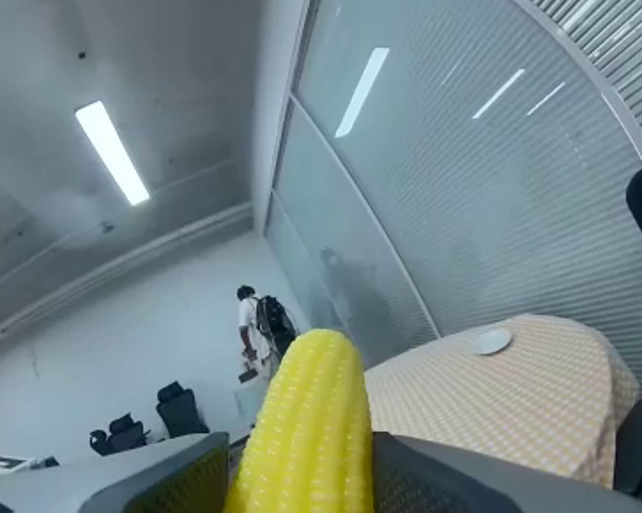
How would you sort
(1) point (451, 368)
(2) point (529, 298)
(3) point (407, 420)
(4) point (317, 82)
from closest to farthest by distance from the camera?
(3) point (407, 420)
(1) point (451, 368)
(2) point (529, 298)
(4) point (317, 82)

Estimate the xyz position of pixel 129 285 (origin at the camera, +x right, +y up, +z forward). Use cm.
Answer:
(-258.1, -31.7, 310.2)

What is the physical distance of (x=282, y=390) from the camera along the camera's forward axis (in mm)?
97

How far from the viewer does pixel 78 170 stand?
231.7 centimetres

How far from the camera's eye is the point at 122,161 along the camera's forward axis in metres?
1.813

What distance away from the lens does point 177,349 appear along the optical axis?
297.2 centimetres

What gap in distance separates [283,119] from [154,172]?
7.112 ft

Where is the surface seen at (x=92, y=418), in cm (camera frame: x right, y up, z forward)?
(-296.8, -199.8, 234.1)

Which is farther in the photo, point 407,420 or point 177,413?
point 177,413

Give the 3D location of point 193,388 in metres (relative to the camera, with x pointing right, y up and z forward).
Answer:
(-1.593, -1.617, 2.844)

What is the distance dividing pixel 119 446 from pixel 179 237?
2501mm

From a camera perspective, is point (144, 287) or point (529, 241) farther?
point (144, 287)

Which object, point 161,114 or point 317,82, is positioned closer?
point 317,82

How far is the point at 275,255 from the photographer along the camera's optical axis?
3.542 meters

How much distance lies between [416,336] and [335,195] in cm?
100.3

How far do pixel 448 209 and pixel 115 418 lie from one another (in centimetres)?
405.8

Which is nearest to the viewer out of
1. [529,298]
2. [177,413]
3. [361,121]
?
[529,298]

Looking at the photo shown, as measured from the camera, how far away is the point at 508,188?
0.799 metres

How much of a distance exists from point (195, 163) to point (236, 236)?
44.20 inches

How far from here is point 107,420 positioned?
7.838ft

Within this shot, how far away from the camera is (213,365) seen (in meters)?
3.004

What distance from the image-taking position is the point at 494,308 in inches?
38.64

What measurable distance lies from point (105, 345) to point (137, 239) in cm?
156.6
